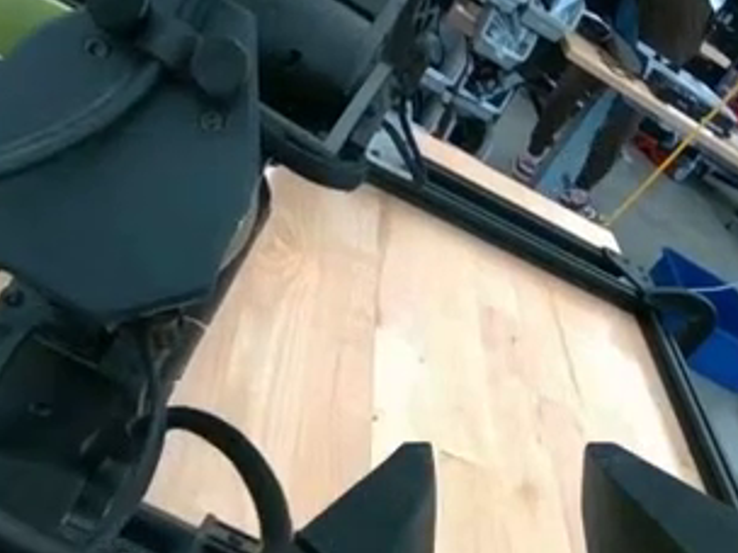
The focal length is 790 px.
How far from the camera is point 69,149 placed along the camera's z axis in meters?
0.168

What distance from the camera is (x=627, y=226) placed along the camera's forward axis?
341.2 cm

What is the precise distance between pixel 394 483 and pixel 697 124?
7.797 ft

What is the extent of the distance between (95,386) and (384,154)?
548 millimetres

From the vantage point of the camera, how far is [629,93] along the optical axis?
220.9 cm

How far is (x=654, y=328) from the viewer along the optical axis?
0.759m

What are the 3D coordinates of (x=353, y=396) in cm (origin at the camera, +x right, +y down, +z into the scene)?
(-0.9, 7.5, 48.4)

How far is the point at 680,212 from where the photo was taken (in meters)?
3.991

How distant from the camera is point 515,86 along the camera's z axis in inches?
89.31

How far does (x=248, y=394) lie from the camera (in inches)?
17.42

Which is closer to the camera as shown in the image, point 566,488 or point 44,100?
point 44,100

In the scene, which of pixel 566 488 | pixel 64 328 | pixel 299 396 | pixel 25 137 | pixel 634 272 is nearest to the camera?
pixel 25 137

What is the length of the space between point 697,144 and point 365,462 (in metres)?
2.104

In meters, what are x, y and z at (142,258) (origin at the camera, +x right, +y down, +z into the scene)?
(-0.047, -0.003, 0.168)

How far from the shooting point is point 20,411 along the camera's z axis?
0.192 m

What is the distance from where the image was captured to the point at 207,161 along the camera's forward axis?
0.173m

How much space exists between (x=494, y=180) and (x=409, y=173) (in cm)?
15.6

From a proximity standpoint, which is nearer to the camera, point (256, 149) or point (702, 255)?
point (256, 149)

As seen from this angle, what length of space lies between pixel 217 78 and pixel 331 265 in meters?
0.415

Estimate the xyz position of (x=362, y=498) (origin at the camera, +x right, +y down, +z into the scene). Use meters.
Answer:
(-0.001, 0.024, 0.084)

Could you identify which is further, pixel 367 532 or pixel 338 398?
pixel 338 398

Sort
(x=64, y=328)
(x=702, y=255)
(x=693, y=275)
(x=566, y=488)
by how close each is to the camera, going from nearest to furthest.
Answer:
(x=64, y=328)
(x=566, y=488)
(x=693, y=275)
(x=702, y=255)
